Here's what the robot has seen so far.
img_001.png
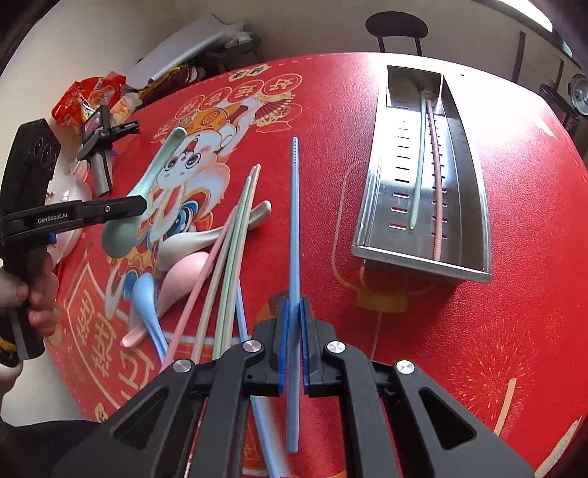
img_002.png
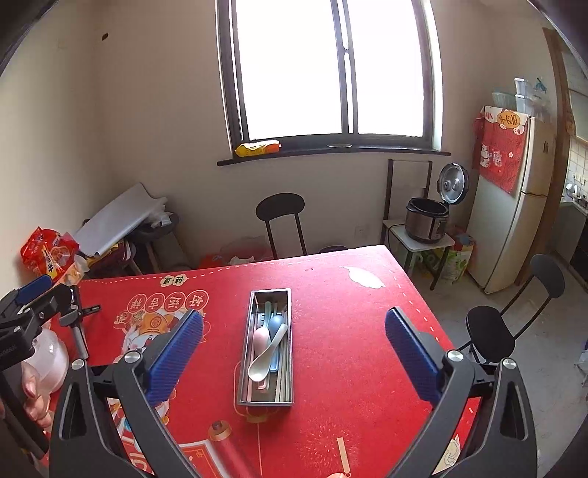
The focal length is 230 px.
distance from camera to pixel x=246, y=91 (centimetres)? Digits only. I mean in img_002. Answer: 109.5
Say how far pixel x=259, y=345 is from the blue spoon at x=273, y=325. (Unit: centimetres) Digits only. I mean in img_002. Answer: 5.8
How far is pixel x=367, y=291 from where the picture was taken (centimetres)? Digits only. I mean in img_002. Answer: 56.2
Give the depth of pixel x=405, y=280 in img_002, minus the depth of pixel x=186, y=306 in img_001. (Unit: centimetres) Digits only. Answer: 39.8
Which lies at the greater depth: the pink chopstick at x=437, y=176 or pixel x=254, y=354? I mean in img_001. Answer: pink chopstick at x=437, y=176
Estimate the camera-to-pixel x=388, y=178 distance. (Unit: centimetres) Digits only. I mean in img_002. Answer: 134.9
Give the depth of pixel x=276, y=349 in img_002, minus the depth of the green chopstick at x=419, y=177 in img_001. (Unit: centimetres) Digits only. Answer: 25.0
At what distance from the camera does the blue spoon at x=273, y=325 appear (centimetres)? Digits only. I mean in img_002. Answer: 47.2
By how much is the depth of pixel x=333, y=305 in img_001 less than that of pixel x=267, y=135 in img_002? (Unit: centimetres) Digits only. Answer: 110.7
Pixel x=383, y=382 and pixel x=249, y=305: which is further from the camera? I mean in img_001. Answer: pixel x=249, y=305
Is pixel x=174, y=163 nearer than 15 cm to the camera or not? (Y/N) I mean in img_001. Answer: N.
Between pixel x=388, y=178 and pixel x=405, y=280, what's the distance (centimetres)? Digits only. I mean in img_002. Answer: 98.5
